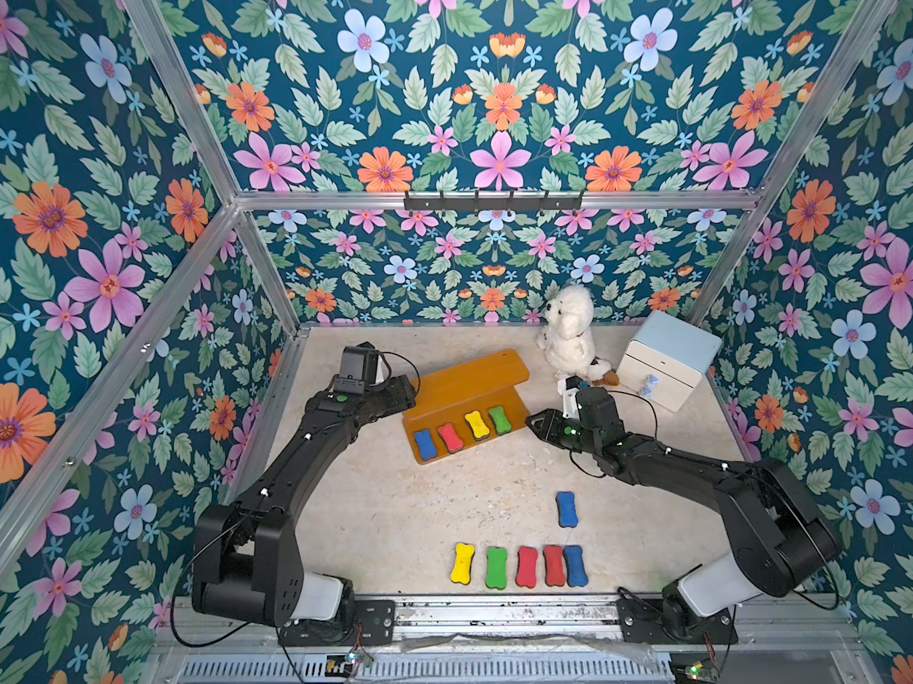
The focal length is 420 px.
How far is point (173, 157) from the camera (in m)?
0.794
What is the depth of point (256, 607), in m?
0.428
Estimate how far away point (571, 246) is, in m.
1.077
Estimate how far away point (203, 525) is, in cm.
42.6
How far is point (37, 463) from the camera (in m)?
0.536
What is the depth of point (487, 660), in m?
0.719
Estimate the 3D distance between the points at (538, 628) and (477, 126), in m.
0.968
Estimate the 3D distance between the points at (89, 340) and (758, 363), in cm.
130.9
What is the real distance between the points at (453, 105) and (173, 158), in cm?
54.2
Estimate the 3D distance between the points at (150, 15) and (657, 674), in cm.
138.7
